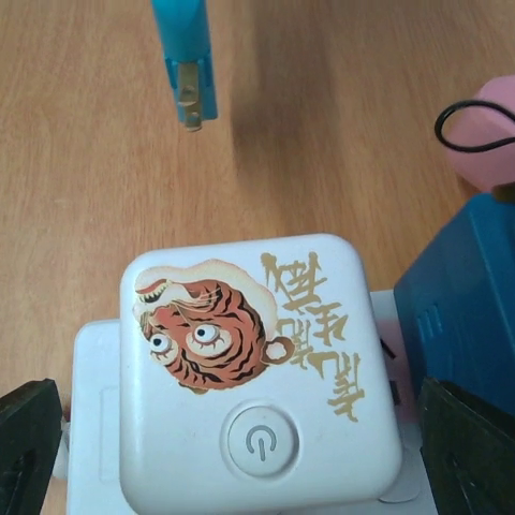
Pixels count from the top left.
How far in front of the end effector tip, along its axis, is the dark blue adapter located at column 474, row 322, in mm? The dark blue adapter located at column 474, row 322: 12 millimeters.
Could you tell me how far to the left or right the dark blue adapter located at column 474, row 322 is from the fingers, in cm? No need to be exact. 6 centimeters right to line up with the dark blue adapter located at column 474, row 322.
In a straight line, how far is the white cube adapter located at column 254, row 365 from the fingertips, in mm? My estimate: 14 millimeters.
